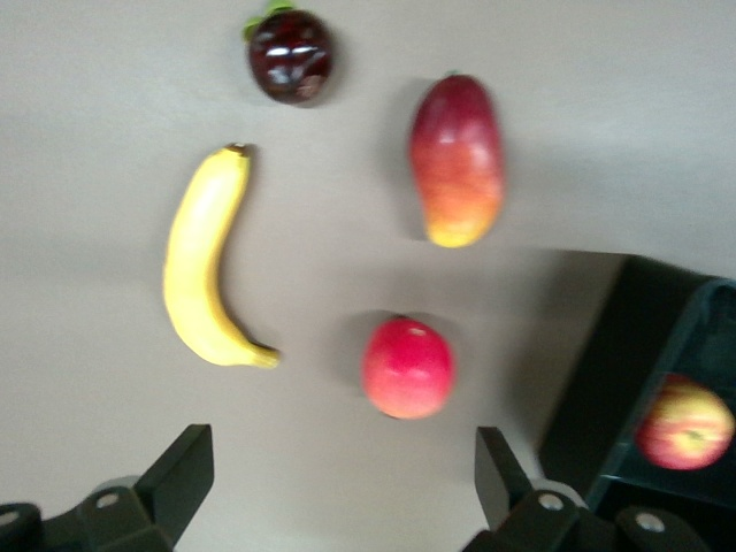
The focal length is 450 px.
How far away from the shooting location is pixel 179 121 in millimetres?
349

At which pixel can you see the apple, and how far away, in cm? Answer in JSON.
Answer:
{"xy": [685, 422], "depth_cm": 35.7}

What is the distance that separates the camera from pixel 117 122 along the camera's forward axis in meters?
0.35

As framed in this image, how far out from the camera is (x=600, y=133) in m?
0.35

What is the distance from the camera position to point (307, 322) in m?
0.40

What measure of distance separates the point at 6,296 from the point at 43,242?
67 millimetres

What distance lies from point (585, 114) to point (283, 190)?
246mm

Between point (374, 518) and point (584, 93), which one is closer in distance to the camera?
point (584, 93)

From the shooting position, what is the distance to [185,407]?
43.1cm

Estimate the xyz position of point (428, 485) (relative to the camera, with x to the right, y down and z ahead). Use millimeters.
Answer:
(58, 212, 458)

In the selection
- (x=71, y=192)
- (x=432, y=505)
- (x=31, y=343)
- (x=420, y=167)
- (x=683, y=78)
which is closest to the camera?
(x=420, y=167)

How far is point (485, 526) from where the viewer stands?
47.3 cm

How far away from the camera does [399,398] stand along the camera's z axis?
34.4cm

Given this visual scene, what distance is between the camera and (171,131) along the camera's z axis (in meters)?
0.35

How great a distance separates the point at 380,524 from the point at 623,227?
38.2 centimetres

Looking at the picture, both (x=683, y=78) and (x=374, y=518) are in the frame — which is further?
(x=374, y=518)

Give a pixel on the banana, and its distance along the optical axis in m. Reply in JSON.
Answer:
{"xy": [205, 260], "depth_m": 0.349}

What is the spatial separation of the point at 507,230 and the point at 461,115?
0.12m

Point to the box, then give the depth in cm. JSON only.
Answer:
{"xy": [606, 385], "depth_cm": 35.9}

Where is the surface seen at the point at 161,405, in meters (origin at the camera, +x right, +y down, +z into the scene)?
(-0.204, 0.121, 0.430)
